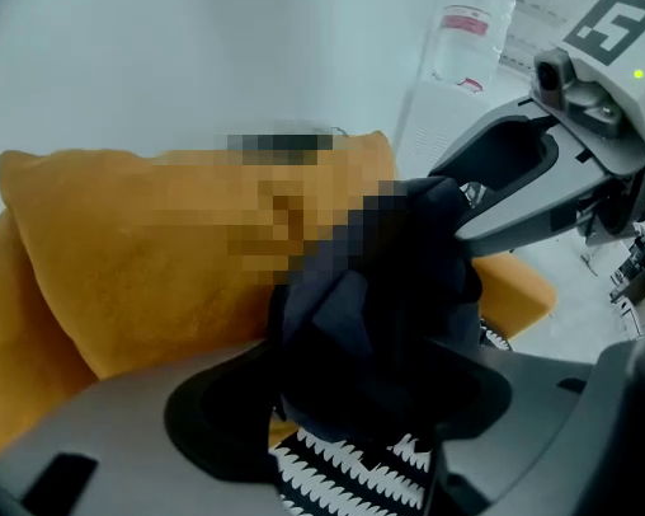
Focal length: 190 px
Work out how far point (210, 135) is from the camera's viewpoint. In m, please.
Approximately 0.227 metres.
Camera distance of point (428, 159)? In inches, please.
Close to 25.0 inches.
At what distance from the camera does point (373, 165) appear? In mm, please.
282 millimetres or so.
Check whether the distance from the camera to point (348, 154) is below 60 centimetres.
yes
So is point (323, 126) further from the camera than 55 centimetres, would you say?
no
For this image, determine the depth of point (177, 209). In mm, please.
I'd say 94 millimetres.
